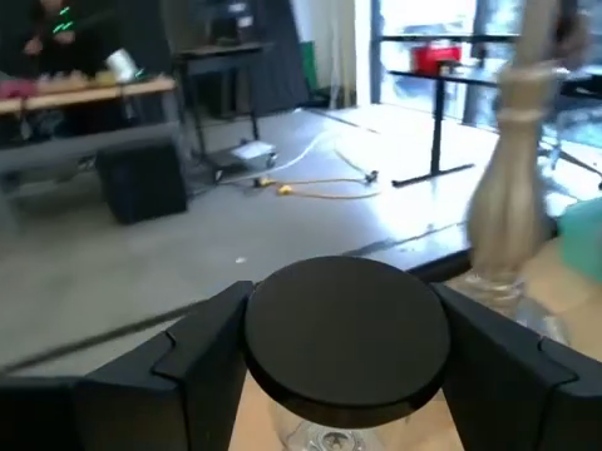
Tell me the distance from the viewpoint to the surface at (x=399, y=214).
254 cm from the camera.
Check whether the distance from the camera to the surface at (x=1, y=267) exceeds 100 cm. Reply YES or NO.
YES
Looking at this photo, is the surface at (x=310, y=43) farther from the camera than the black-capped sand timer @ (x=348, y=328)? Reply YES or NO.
YES
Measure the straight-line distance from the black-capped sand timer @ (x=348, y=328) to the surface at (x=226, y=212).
They're about 273 cm apart.
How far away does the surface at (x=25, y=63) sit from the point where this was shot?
It's roughly 276 cm from the lens.
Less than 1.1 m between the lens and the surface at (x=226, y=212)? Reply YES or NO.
NO
